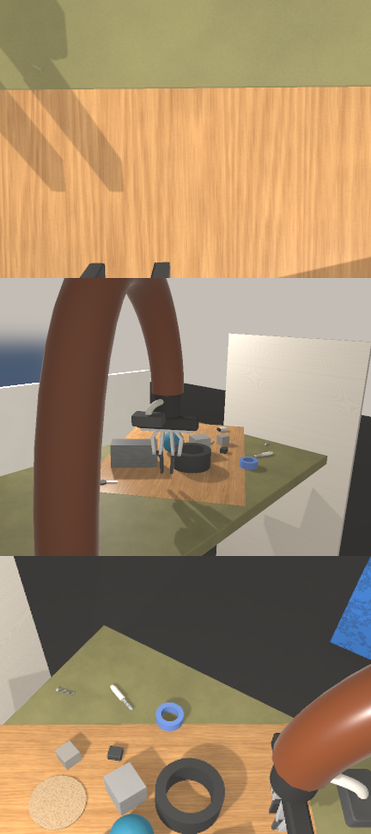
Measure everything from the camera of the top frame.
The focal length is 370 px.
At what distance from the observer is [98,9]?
0.167 m

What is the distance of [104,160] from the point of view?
6.80 inches

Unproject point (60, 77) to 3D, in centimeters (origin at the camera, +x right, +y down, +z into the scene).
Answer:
(-5.7, -2.8, 17.1)

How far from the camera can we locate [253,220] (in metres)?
0.171

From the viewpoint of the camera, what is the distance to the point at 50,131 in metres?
0.173

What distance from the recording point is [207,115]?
0.552 ft

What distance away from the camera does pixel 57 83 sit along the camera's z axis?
0.561ft

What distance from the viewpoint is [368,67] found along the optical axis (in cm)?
16.3

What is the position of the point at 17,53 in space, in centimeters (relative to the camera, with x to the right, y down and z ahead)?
(-7.6, -3.9, 17.1)

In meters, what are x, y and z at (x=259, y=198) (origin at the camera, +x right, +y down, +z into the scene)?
(0.034, 0.027, 0.170)

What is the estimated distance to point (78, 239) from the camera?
0.580ft

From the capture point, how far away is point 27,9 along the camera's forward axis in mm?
169
